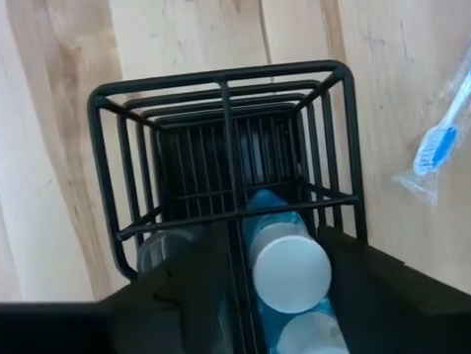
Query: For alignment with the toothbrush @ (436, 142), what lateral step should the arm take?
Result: 10.4 centimetres to the right.
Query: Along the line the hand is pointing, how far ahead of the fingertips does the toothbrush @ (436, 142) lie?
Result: 8.8 centimetres.
